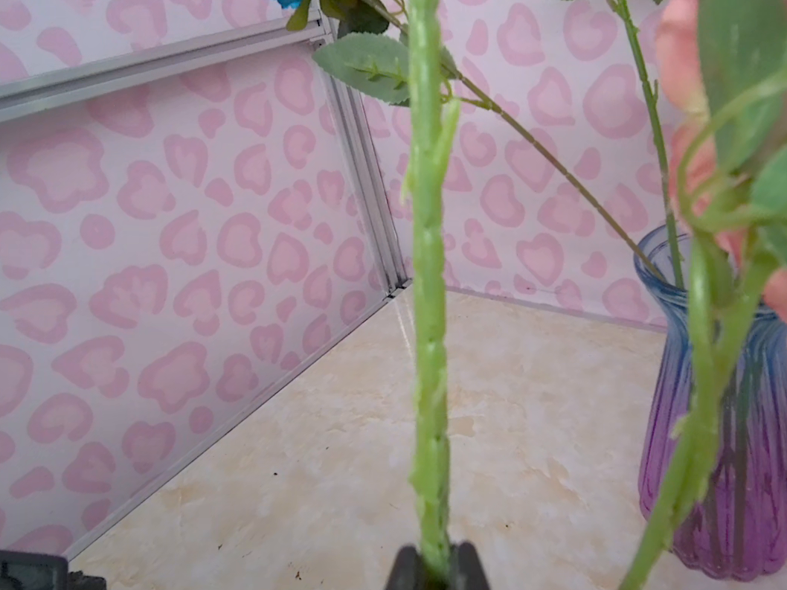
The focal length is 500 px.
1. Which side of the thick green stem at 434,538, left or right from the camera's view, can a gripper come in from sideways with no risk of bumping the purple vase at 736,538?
Left
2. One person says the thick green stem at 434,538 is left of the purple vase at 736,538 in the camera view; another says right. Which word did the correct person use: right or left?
Left
